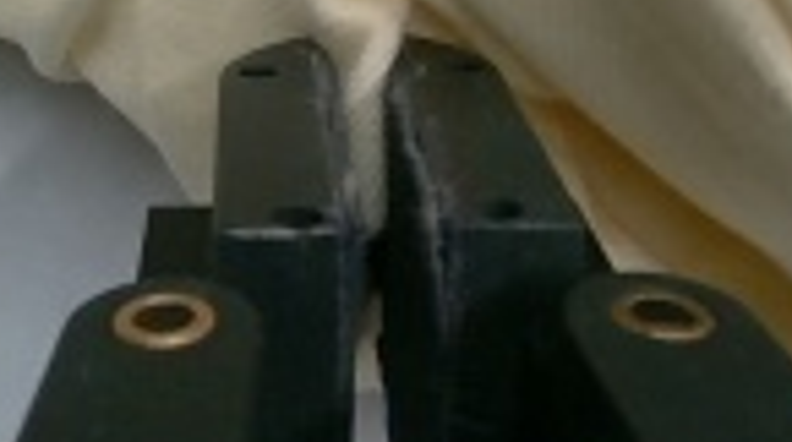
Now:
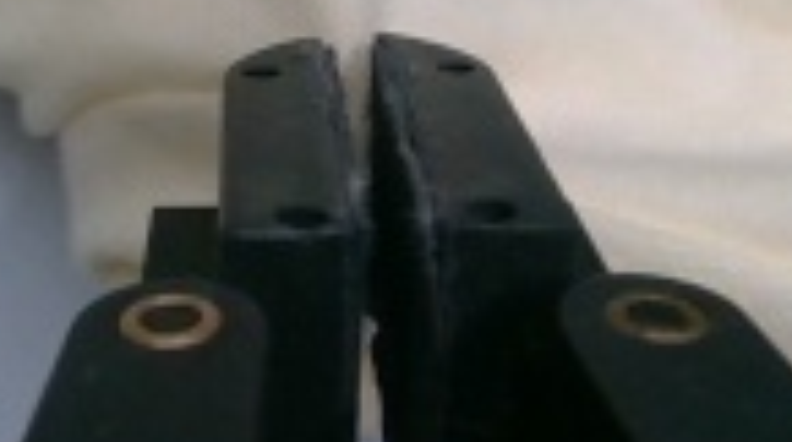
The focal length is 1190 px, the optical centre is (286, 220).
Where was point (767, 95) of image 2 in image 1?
hidden
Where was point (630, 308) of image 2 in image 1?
on the gripper
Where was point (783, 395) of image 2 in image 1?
on the gripper
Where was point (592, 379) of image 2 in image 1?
on the gripper
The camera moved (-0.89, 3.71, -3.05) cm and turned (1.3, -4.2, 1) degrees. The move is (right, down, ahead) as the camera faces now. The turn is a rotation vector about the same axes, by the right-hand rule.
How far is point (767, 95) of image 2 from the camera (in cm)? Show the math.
Same point in image 1: hidden, so can't triangulate
Estimated depth ≈ 16.0 cm
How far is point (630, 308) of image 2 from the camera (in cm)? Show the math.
Same point in image 1: it moves with the camera, so can't triangulate
Estimated depth ≈ 8.0 cm
